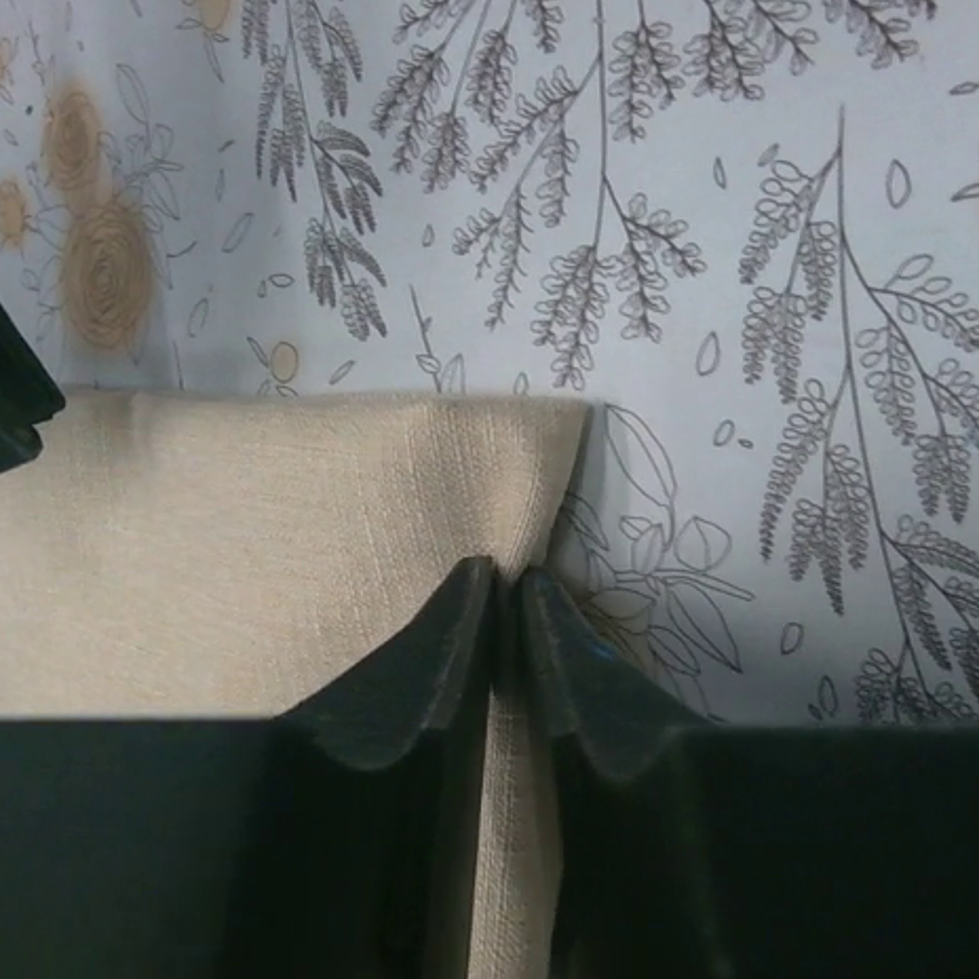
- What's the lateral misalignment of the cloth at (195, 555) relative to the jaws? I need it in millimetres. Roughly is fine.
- Left: 74 millimeters
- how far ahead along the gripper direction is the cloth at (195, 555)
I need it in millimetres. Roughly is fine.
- 29 millimeters
